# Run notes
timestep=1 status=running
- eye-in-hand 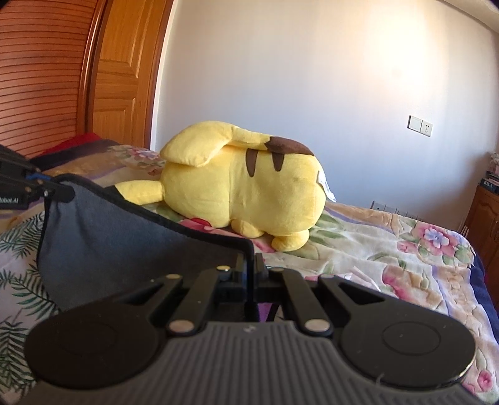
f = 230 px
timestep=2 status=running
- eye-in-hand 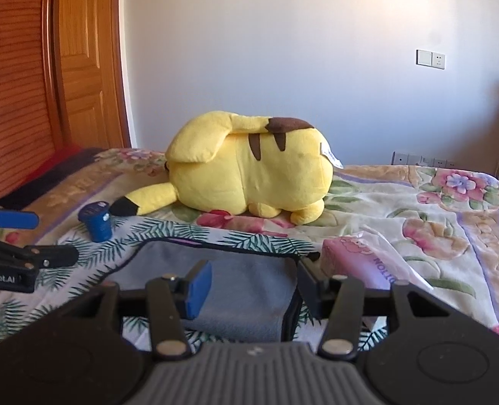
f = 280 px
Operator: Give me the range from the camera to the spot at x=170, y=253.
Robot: 18.9 inches.
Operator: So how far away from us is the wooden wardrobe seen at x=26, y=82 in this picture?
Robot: 25.5 inches.
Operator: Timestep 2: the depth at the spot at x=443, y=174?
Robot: 28.7 inches.
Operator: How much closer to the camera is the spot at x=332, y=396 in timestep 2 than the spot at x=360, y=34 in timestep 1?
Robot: 38.6 inches.
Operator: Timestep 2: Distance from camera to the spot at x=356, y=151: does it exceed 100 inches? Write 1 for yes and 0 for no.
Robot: 0
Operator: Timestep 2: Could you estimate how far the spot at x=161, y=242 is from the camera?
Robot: 20.1 inches.
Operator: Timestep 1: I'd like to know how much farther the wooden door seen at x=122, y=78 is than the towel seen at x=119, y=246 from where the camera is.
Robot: 43.0 inches.
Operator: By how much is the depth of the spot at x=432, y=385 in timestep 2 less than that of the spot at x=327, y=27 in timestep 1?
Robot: 41.0 inches.
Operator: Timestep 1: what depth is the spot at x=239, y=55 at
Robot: 52.8 inches.
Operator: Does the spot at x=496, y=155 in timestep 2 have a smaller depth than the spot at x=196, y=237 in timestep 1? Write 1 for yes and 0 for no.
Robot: 0
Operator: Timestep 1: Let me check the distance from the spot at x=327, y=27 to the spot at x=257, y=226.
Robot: 54.6 inches.
